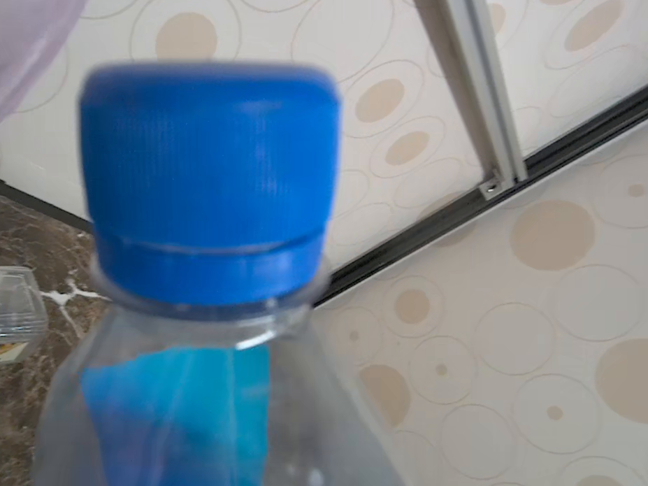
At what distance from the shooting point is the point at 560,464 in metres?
0.711

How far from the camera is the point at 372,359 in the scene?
33.78 inches

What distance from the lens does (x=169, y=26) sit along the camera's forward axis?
16.49 inches

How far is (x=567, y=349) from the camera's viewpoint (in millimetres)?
754

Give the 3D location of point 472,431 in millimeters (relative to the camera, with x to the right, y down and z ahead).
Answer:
(220, 275, 765)

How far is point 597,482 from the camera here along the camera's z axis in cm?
69.1

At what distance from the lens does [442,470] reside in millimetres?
760

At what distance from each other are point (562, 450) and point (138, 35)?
28.62 inches

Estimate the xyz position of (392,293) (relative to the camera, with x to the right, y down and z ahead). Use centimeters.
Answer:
(11.2, 8.8, 88.1)

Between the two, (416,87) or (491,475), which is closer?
(416,87)

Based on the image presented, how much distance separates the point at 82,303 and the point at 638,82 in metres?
0.782

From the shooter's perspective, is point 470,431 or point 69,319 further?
point 470,431

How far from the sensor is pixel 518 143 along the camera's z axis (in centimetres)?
73.6

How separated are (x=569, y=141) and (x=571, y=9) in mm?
246

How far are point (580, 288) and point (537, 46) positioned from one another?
32.9cm

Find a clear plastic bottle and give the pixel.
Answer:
(222,467)

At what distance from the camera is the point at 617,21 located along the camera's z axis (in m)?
0.656

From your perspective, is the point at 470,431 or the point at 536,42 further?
the point at 470,431
